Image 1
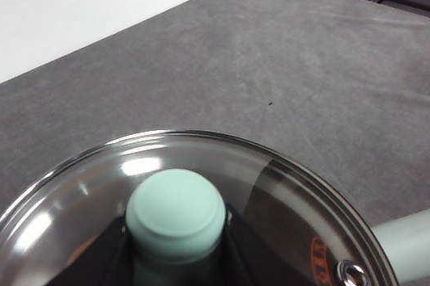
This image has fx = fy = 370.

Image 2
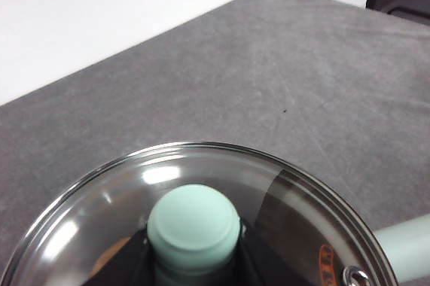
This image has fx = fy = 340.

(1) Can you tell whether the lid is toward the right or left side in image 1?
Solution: Right
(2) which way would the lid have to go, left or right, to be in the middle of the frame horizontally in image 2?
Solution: Left
